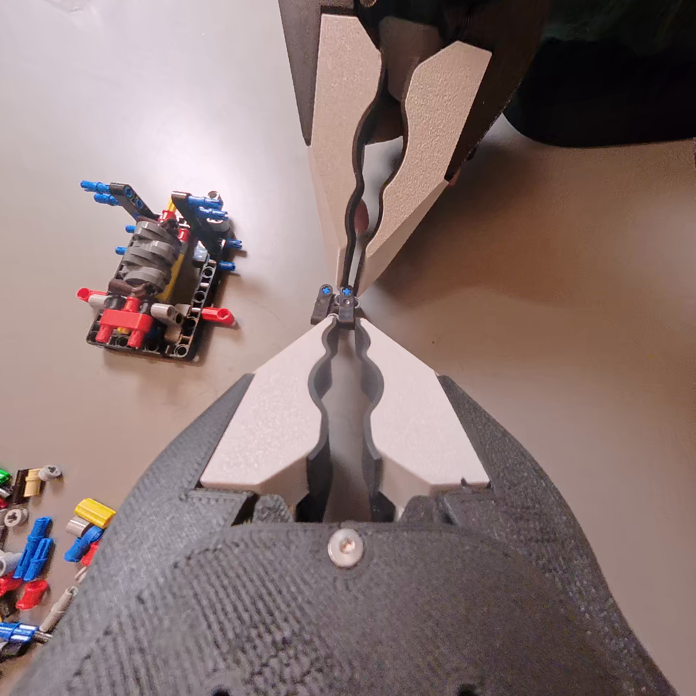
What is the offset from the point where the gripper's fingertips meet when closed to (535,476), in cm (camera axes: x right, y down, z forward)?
(4.2, 4.3, -8.7)

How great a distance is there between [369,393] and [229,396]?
1.93 inches

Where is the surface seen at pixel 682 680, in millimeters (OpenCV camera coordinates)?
(147, 147, 129)

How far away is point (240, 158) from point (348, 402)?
0.185 metres

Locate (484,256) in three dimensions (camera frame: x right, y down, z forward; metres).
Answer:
(0.087, -0.058, 0.186)

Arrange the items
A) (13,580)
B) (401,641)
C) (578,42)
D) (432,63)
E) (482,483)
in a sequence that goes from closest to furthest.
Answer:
(401,641) → (482,483) → (432,63) → (13,580) → (578,42)

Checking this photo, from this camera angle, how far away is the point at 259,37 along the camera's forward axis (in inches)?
9.34

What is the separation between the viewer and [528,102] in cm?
20.4

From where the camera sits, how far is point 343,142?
0.397ft

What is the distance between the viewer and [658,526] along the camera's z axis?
5.72 inches

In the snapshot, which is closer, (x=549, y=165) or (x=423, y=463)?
(x=423, y=463)

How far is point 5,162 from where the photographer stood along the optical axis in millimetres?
200

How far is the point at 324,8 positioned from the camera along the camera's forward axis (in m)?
0.106

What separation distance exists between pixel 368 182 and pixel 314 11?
0.098m

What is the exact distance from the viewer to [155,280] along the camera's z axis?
0.148 meters

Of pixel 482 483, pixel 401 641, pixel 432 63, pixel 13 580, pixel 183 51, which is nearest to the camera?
pixel 401 641

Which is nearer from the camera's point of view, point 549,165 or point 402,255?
point 402,255

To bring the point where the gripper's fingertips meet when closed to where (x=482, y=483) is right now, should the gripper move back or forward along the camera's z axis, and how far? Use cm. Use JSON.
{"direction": "back", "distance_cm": 8.8}

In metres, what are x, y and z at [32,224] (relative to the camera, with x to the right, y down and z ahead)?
(-0.202, -0.079, 0.187)

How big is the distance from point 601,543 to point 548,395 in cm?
7.3

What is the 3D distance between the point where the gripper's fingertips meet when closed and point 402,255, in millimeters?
65

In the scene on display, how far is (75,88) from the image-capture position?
0.719 ft

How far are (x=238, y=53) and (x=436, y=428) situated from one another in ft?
1.045

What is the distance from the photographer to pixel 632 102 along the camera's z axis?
0.199m

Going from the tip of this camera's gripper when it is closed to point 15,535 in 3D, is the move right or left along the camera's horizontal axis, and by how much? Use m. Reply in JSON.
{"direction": "left", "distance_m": 0.160}

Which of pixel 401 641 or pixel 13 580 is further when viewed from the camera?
pixel 13 580

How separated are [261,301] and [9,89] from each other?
263mm
